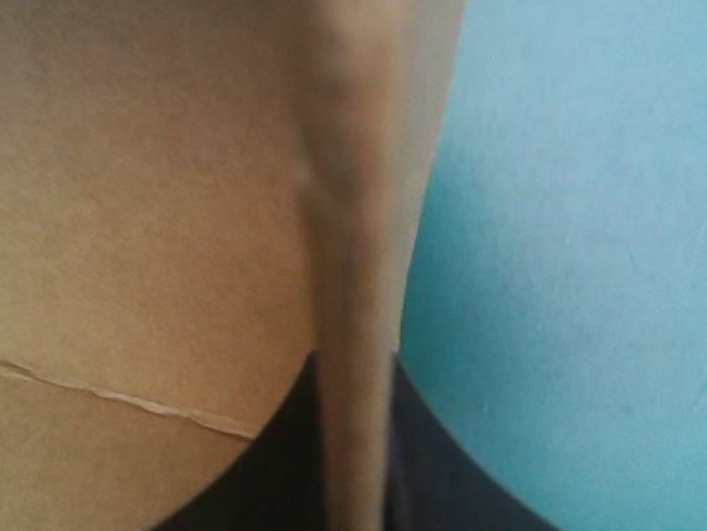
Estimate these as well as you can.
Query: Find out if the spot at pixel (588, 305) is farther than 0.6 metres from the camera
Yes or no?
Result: no
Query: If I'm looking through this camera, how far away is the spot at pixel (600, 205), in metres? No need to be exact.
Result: 0.26
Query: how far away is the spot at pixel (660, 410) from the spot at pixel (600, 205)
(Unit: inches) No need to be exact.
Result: 3
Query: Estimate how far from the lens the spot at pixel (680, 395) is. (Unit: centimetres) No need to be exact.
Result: 25
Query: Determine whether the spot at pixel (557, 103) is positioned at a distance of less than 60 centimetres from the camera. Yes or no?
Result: yes
